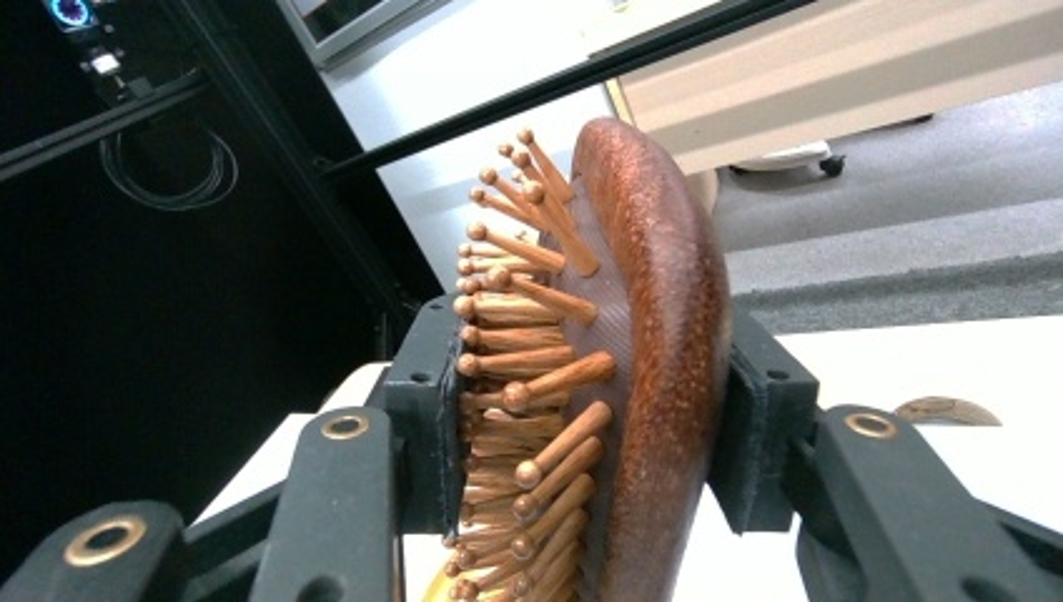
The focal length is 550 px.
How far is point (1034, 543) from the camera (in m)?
0.066
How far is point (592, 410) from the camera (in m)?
0.086
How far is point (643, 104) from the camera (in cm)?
127.6
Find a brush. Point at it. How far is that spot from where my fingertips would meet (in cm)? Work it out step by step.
Where the fingertips would meet: pixel (573, 331), depth ~ 11.2 cm
Brush: pixel (592, 307), depth ~ 9.2 cm
Forward = object depth - fingertip depth = 9.2 - 11.2 = -2.0 cm
Right of the fingertips ~ 0.2 cm
Down from the fingertips ~ -0.5 cm
Total distance = sqrt(forward**2 + right**2 + down**2) = sqrt((-2.0)**2 + 0.2**2 + (-0.5)**2) = 2.1 cm
